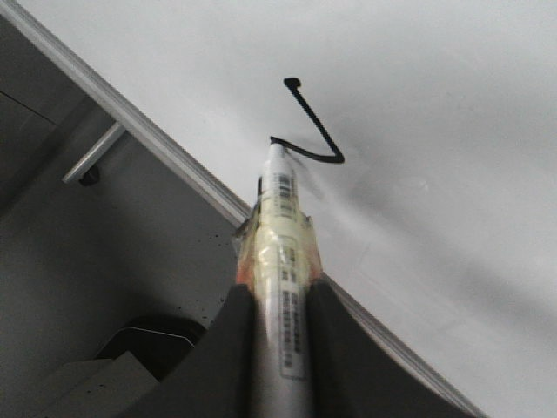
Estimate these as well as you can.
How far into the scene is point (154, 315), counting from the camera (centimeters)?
~111.2 cm.

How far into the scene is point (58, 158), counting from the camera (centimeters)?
~123.7 cm.

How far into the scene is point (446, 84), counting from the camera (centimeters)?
~11.8 cm.

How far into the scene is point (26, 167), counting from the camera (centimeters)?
~118.1 cm.

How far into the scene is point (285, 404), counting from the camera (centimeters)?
~8.5 cm.

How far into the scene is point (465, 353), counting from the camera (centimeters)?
~17.7 cm.

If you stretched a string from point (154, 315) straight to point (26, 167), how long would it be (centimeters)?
~54.1 cm.

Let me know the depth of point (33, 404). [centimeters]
~70.1 cm.

